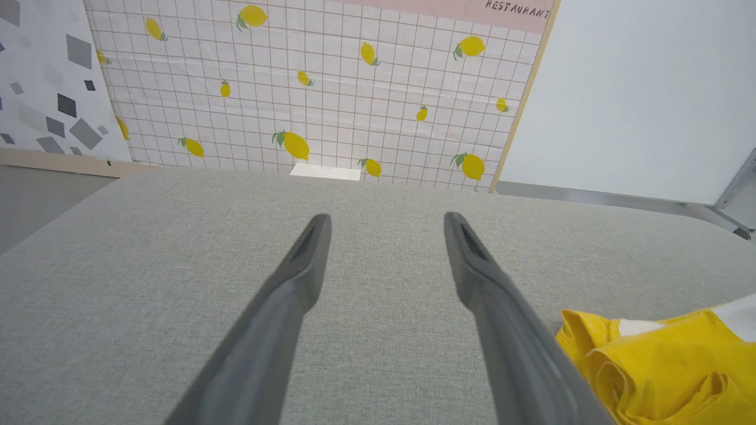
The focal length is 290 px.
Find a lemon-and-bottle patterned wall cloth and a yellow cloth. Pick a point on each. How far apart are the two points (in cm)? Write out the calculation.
Lemon-and-bottle patterned wall cloth: at (371, 86), depth ≈ 84.2 cm
Yellow cloth: at (670, 375), depth ≈ 18.3 cm
Gap in the image plane ≈ 51.3 cm
Depth gap = 84.2 − 18.3 = 65.9 cm
Distance = √(gap in the image plane² + depth gap²) = √(51.3² + 65.9²) = 83.5 cm
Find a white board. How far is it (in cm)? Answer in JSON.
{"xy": [636, 128], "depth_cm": 106.3}
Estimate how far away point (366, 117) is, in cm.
89.0
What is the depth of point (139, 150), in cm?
95.4
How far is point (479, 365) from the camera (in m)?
0.215
